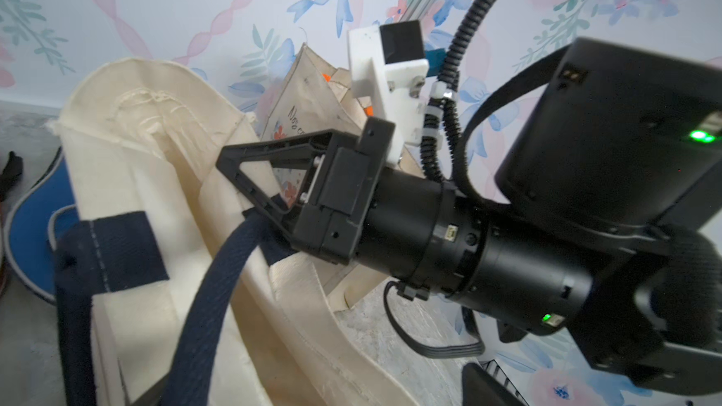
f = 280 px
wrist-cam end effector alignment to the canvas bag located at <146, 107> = 12.2 cm left, then 6.5 cm up.
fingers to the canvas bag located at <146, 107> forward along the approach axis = 13.4 cm.
